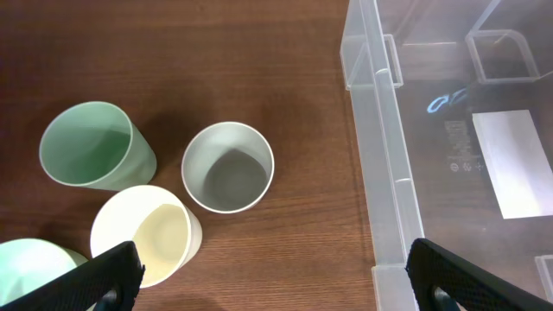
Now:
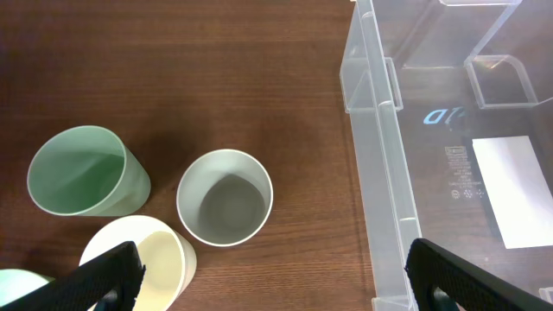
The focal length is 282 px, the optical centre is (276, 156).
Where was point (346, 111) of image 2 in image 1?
[347, 87]
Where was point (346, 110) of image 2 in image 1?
[347, 87]
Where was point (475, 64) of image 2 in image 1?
[477, 39]
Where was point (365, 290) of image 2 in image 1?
[366, 260]
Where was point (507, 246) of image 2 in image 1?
[505, 217]
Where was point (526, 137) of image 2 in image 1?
[527, 111]
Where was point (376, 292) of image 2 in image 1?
[375, 261]
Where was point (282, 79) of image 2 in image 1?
[283, 58]
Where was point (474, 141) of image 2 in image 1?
[474, 115]
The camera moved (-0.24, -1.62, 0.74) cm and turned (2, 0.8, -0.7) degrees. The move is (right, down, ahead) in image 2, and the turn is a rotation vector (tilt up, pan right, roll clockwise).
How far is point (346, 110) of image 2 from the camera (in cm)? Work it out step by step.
In image 1: (347, 87)
Lens distortion: small
Corrected for the turn = (347, 87) rotated by (-2, -0.8, 0.7) degrees = (343, 98)
Disparity in y = 98 - 110 = -12 px
Pixels from centre = 98 - 156 = -58 px
Depth = (focal length · move down - pixels from centre · move ahead) / disparity = (282 · (-1.62) - (-58) · 0.74) / (-12) = (-456.84 - (-42.92)) / (-12) = -413.92 / (-12) = 34.5 cm
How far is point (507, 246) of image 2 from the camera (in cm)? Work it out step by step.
In image 1: (505, 217)
Lens distortion: small
Corrected for the turn = (505, 217) rotated by (-2, -0.8, 0.7) degrees = (500, 229)
Disparity in y = 229 - 246 = -17 px
Pixels from centre = 229 - 156 = 73 px
Depth = (focal length · move down - pixels from centre · move ahead) / disparity = (282 · (-1.62) - 73 · 0.74) / (-17) = (-456.84 - 54.02) / (-17) = -510.86 / (-17) = 30.1 cm
